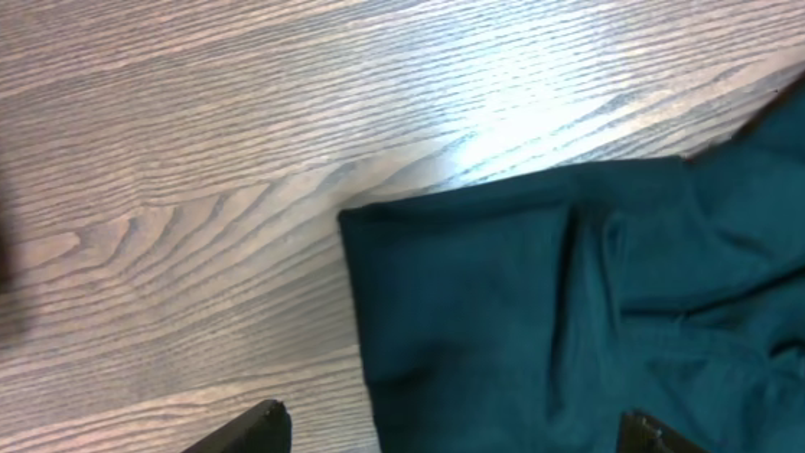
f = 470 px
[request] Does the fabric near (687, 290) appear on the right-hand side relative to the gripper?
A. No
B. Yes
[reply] B.
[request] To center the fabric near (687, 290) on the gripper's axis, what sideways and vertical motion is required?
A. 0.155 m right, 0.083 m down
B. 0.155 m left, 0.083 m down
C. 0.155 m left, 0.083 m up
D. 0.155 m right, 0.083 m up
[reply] A.
